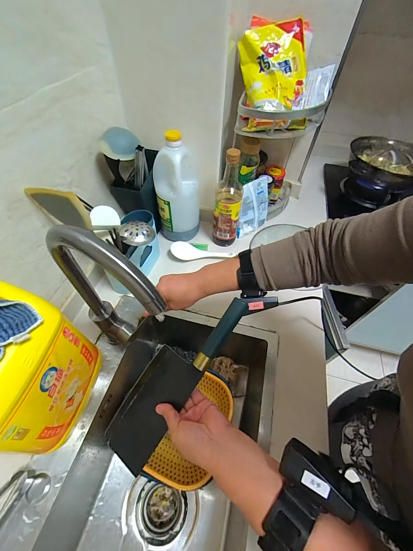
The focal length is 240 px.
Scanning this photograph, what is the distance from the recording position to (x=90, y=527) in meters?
0.49

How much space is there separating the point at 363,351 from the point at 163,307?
59.50 inches

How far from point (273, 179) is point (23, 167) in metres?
0.67

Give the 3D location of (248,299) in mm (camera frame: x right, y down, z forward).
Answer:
(69, 40, 391)

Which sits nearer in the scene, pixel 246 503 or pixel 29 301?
pixel 246 503

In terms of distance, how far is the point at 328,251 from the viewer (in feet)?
1.05

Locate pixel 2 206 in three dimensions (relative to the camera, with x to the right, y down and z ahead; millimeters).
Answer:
(-311, -106, 360)

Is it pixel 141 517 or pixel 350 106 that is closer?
pixel 141 517

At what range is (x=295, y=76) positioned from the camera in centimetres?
55.7

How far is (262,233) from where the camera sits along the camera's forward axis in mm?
782

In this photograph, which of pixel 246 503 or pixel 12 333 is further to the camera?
pixel 12 333

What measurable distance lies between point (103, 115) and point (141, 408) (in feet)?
1.95

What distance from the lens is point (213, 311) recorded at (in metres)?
0.59

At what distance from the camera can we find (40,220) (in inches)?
16.64

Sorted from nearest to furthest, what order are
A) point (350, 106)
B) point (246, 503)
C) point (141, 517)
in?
point (246, 503), point (141, 517), point (350, 106)

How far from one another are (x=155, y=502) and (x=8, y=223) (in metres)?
0.68

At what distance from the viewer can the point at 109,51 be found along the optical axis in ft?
1.64

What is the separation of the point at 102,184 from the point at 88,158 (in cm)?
7.0

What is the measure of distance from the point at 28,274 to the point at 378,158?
1156 millimetres

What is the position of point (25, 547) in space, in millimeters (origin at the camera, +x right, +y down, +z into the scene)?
(-267, 399, 347)

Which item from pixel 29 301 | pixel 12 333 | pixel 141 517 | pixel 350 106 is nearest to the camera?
pixel 12 333

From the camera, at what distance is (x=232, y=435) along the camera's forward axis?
28.6 cm

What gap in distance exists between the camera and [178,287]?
40.6 cm
